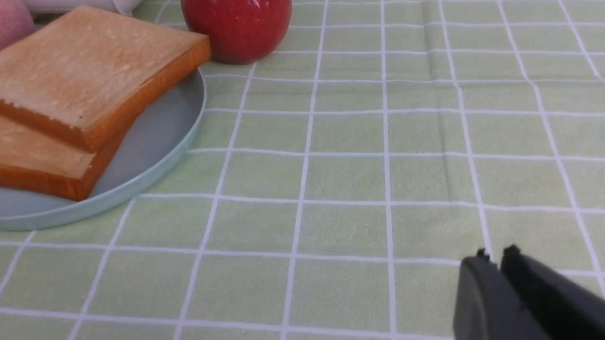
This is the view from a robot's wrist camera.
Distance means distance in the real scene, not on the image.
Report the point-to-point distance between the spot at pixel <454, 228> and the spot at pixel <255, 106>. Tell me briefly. The distance is about 15.7 cm.
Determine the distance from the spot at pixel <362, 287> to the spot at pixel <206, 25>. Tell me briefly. That's roughly 21.6 cm.
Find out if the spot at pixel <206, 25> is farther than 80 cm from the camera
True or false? False.
